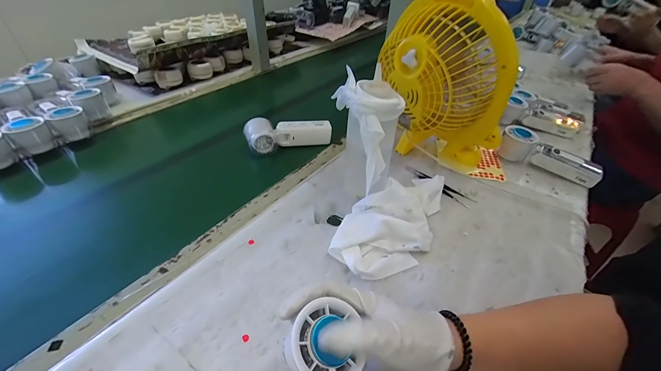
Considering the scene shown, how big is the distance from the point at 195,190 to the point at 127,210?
186 mm

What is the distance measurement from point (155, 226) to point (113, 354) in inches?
21.88

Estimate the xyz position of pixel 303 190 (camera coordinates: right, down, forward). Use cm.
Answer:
(-4.4, 0.9, 46.5)

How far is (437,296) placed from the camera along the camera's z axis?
331 mm

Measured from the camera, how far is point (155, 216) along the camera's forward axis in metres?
0.765

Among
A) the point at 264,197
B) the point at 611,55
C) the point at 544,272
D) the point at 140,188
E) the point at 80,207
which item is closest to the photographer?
the point at 544,272

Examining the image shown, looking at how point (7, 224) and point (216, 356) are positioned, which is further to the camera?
point (7, 224)

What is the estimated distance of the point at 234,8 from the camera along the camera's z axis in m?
1.112

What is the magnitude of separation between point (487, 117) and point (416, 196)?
0.693 ft

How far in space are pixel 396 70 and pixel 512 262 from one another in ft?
1.065

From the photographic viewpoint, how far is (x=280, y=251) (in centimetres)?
37.7

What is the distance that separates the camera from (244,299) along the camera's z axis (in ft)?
1.069

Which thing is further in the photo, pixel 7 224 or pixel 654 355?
pixel 7 224

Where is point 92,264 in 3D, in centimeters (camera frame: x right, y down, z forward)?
(-52.2, 17.3, 62.6)

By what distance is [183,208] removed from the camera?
830 mm

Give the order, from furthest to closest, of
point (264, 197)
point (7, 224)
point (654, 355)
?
1. point (7, 224)
2. point (264, 197)
3. point (654, 355)

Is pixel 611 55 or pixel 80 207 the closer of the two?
pixel 80 207

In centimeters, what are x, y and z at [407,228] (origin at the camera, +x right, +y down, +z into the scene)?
(10.5, 5.8, 38.6)

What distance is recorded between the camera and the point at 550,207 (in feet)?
1.483

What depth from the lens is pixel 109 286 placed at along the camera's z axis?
641mm

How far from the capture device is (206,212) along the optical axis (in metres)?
0.879

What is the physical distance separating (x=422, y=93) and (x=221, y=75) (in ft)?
2.143

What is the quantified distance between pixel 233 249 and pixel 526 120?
0.685 meters
